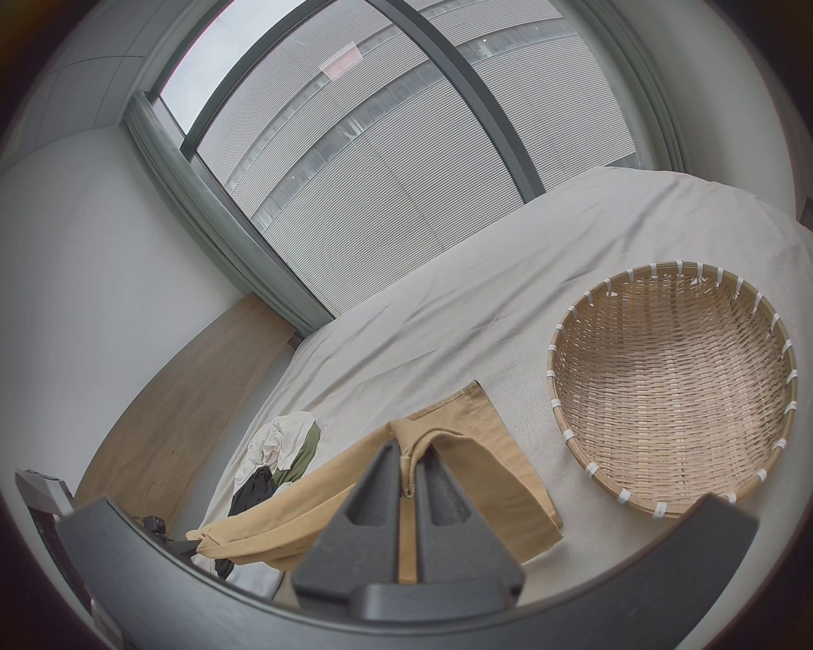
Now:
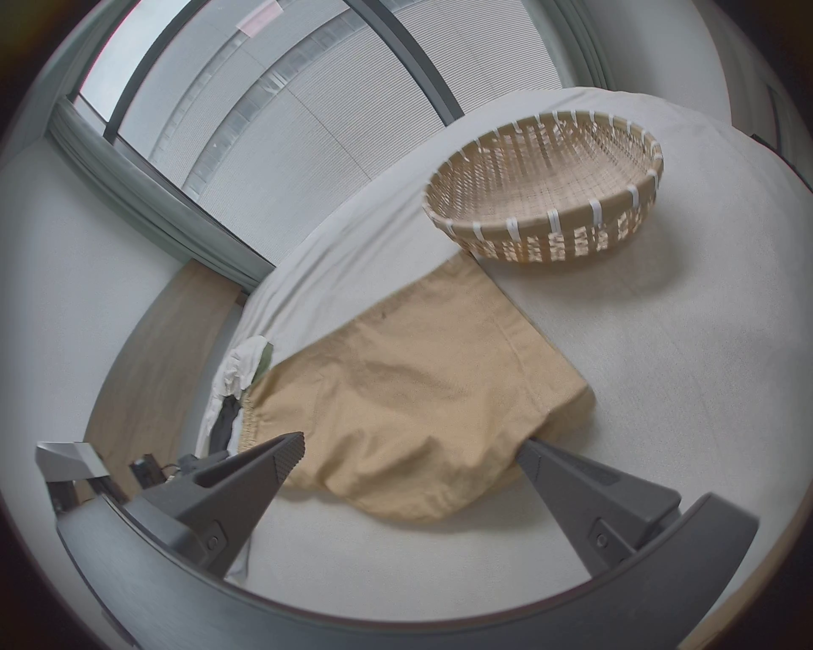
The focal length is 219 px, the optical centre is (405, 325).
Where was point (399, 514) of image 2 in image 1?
out of view
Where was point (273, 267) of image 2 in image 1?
[331, 318]
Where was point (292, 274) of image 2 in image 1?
[352, 343]
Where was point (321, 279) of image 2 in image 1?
[385, 374]
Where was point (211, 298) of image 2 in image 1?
[264, 336]
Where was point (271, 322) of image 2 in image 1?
[322, 398]
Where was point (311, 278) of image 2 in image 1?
[373, 366]
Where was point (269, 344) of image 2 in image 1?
[316, 427]
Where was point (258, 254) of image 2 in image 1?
[318, 302]
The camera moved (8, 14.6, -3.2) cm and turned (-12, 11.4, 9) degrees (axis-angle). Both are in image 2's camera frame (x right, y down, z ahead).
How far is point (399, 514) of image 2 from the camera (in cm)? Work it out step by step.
In image 1: out of view, so can't triangulate
Depth ≈ 13.0 cm
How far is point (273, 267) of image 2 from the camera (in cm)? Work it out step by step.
In image 1: (331, 318)
Lens distortion: too large to triangulate
Depth ≈ 123.1 cm
